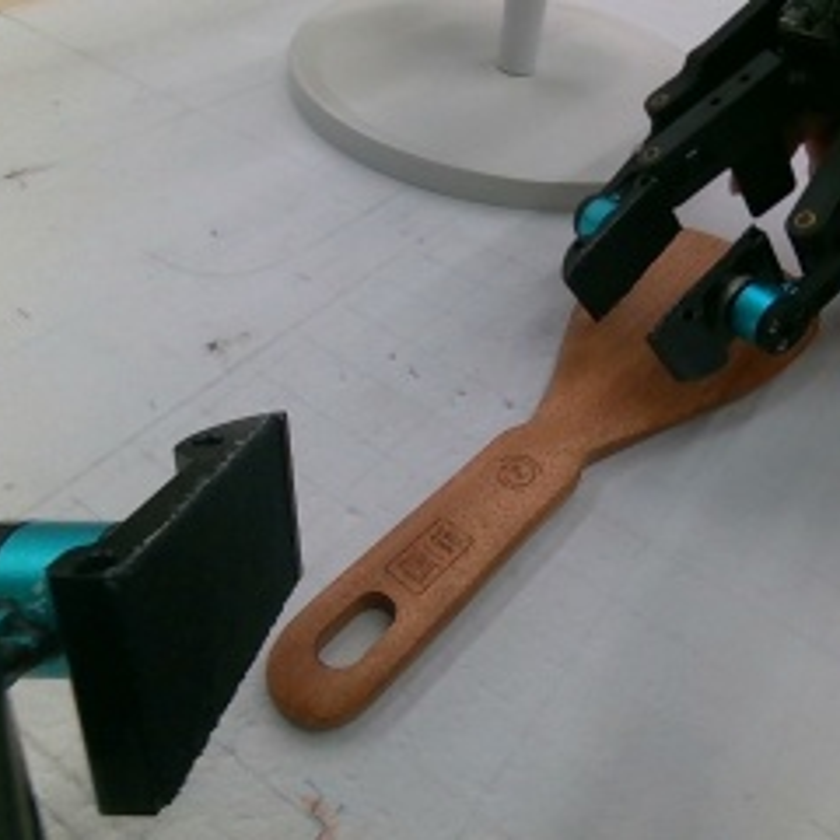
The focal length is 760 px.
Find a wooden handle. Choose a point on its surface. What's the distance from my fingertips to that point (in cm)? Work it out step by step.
Where the fingertips would meet: pixel (587, 469), depth: about 11.4 cm
Wooden handle: pixel (414, 579), depth: about 17.4 cm
Ahead = object depth - fingertip depth = 17.4 - 11.4 = 6.0 cm
Right of the fingertips: about -3.4 cm
Down from the fingertips: about 2.9 cm
Total distance = sqrt(ahead^2 + right^2 + down^2) = sqrt(6.0^2 + (-3.4)^2 + 2.9^2) = 7.5 cm
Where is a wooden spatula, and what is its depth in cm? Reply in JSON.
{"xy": [610, 400], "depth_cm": 22.4}
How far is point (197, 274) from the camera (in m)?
0.246
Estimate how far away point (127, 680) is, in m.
0.066
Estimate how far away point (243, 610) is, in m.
0.087
